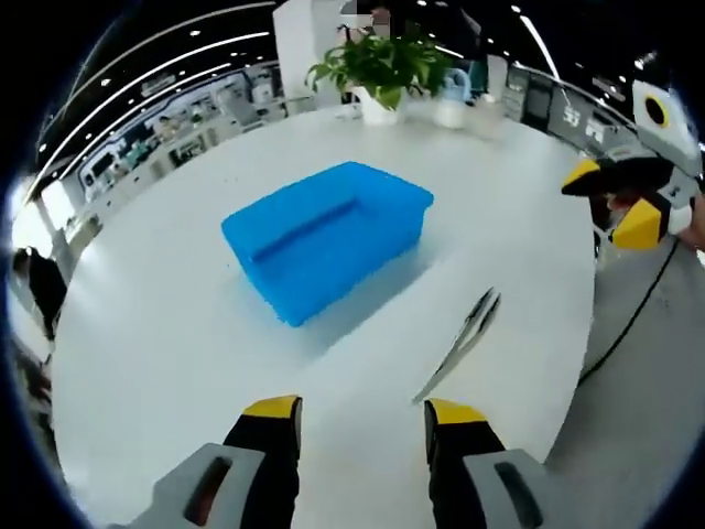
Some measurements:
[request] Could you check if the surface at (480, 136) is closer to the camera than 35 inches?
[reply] Yes.
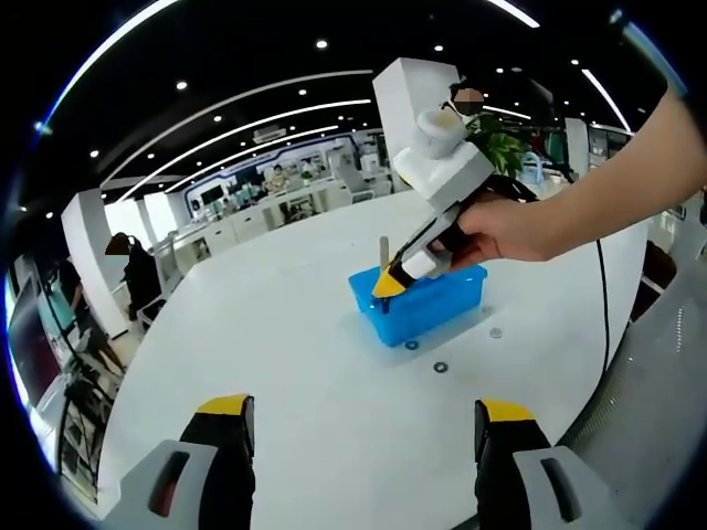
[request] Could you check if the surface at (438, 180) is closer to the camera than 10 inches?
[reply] Yes.
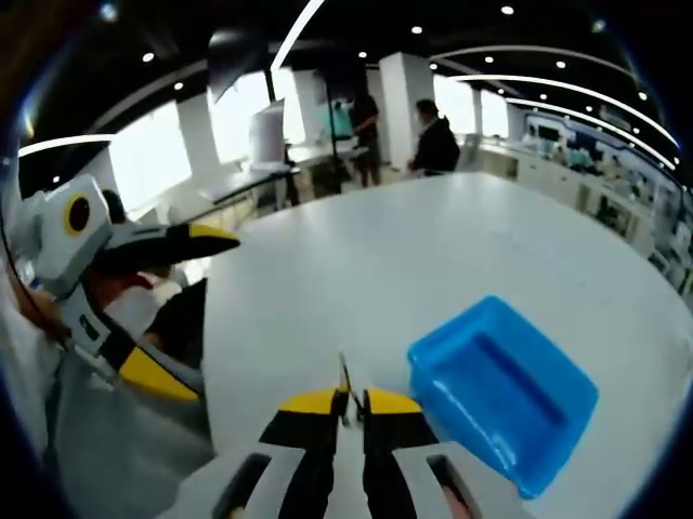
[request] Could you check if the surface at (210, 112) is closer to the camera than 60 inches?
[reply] No.
